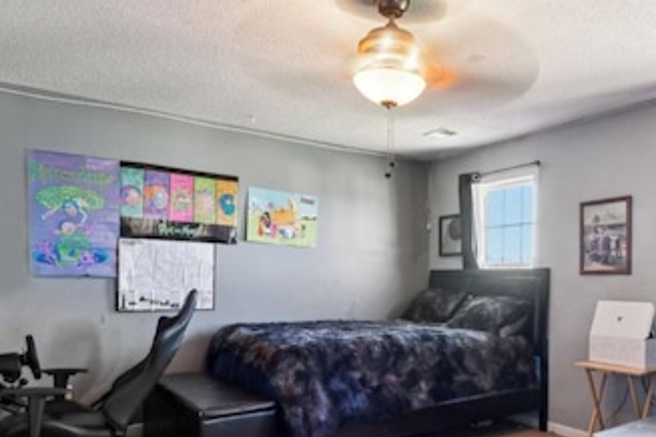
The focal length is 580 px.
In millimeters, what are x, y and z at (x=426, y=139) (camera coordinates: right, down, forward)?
(892, -687, 5086)

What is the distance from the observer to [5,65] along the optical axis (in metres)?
3.96

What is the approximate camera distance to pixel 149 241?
4.69 meters

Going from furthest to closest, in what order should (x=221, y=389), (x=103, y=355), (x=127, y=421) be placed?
(x=103, y=355), (x=221, y=389), (x=127, y=421)

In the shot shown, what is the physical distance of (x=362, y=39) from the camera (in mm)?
2943

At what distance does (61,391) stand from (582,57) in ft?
10.2

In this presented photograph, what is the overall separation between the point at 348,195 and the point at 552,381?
251 centimetres

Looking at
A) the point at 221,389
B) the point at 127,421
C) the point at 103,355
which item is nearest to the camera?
the point at 127,421

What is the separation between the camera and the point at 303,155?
5.37 m

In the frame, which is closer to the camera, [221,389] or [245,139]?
[221,389]

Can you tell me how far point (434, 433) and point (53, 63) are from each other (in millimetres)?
3437

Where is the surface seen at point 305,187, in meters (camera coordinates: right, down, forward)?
(-0.15, -0.26, 5.34)

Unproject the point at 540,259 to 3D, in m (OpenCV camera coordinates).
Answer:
(1.76, 0.34, 4.51)

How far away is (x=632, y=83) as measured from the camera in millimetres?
3371

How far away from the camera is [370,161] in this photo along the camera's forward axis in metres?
5.69

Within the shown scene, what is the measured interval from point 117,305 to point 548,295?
10.7 ft

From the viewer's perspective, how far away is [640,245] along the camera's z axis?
11.9ft

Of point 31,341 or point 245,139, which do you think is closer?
point 31,341

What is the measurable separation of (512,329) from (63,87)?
11.7ft

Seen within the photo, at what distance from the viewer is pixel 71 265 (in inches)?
176

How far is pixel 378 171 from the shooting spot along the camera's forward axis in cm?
571

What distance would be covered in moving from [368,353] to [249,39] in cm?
195

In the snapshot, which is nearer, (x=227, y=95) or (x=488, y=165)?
(x=227, y=95)
